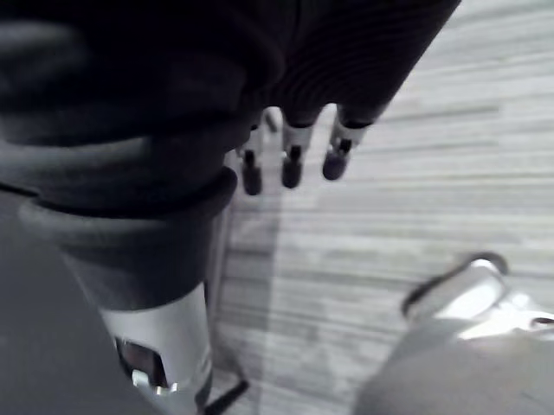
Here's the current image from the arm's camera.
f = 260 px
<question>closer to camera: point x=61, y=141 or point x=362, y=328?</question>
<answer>From the camera's viewpoint, the closer of point x=61, y=141 and point x=362, y=328 is point x=61, y=141.</answer>
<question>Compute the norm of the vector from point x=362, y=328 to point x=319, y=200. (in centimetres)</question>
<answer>Point x=319, y=200 lies at a distance from point x=362, y=328 of about 29.8 centimeters.</answer>
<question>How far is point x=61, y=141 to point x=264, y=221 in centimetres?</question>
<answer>The actual distance between point x=61, y=141 and point x=264, y=221 is close to 64.2 centimeters.</answer>
